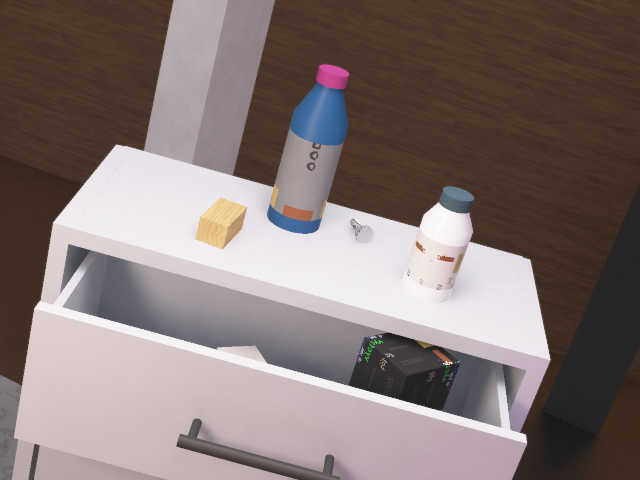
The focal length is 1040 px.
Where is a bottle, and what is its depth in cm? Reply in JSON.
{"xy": [440, 247], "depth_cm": 96.5}
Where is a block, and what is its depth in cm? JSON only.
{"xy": [221, 223], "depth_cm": 97.1}
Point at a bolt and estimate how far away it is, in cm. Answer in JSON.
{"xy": [362, 231], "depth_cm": 106.0}
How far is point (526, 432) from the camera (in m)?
3.416
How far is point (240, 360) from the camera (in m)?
0.855
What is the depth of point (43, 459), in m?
1.040
